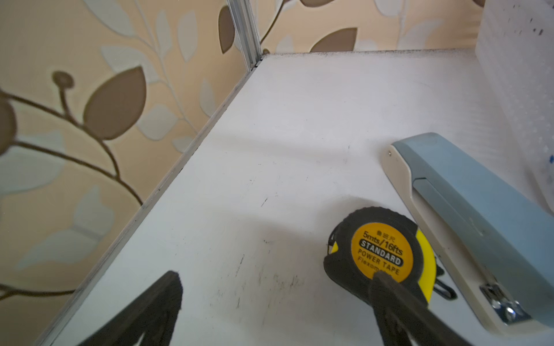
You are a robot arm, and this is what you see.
How far from the stapler near (467, 215) is point (161, 237)? -> approximately 28.3 cm
which one closer to camera, the aluminium post near (243, 30) or point (434, 187)? -> point (434, 187)
Ranking point (461, 115) and the stapler near (467, 215) by distance from the camera, which comes out farther? -> point (461, 115)
For the log: distance between the aluminium post near (243, 30) and the tape measure near (381, 254)? -> approximately 50.0 cm
